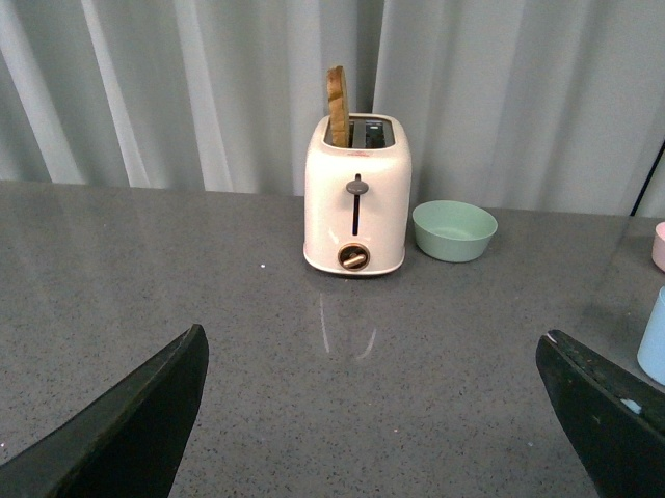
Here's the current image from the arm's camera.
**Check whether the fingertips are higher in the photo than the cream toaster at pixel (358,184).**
No.

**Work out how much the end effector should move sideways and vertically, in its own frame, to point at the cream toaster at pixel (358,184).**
The gripper should go 0.021 meters right and 0.090 meters down.

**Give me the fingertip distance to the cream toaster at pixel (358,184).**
Something like 0.364 meters.

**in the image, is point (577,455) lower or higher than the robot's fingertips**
Point (577,455) is lower in the image.

